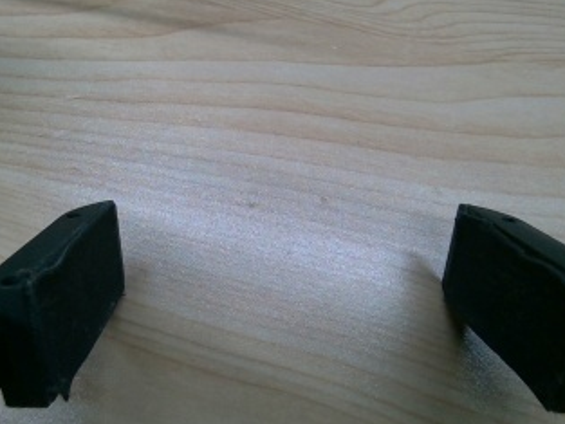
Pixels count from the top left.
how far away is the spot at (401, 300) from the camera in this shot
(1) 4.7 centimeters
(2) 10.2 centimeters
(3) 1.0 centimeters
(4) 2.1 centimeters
(2)
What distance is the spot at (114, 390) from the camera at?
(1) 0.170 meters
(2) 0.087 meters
(2)
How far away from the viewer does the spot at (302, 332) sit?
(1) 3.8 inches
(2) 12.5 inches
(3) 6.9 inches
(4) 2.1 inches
(1)
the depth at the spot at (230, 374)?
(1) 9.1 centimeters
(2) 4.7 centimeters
(1)
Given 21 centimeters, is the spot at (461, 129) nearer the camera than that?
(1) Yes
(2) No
(1)
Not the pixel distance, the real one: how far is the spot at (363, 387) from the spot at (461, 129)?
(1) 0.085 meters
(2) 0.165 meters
(1)
